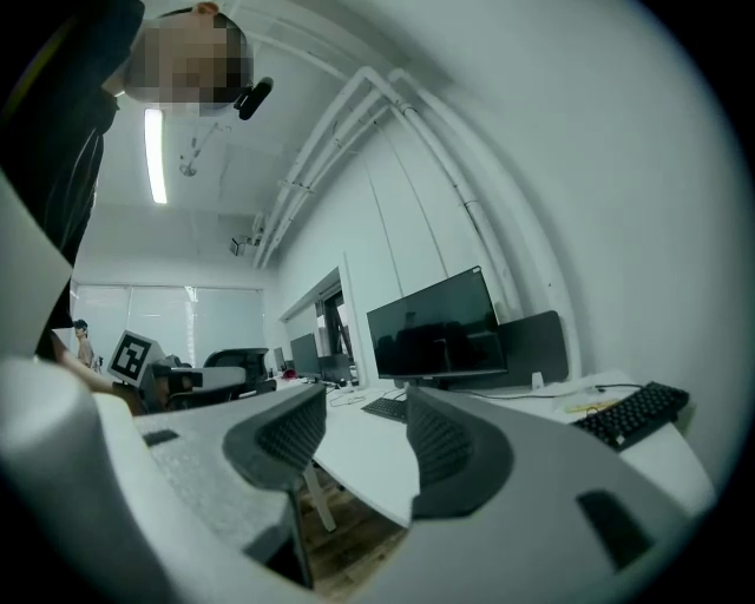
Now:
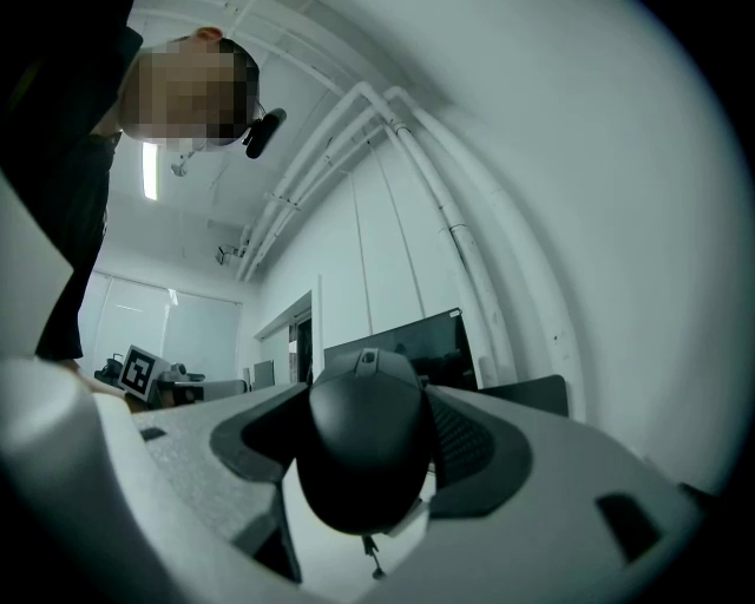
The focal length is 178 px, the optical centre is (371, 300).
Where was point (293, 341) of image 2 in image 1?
[320, 316]
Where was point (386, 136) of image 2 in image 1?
[392, 115]
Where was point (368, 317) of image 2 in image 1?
[398, 282]
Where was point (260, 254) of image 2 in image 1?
[275, 239]
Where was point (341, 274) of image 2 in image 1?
[366, 248]
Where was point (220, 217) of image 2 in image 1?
[228, 210]
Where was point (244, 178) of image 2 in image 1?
[250, 168]
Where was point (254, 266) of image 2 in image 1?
[270, 252]
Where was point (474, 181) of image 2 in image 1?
[482, 161]
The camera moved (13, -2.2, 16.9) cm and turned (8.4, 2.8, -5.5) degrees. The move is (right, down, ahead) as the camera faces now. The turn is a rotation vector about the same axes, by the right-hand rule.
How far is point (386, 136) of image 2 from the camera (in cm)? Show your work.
Match in image 1: (392, 115)
Lens distortion: too large to triangulate
Depth by eye ≈ 119.7 cm
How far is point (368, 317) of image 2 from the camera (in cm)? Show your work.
Match in image 1: (398, 282)
Lens distortion: small
Without the rotation = (398, 282) rotated by (-8.4, -2.8, 5.5) degrees = (389, 310)
Parallax in x = 389 - 368 = 21 px
Pixels from centre = 389 - 371 = 18 px
Depth = (focal length × move right - pixels from centre × move ahead) / parallax = (178 × 13 - 18 × 16.9) / 21 = (2314 - 304.2) / 21 = 2009.8 / 21 = 95.7 cm
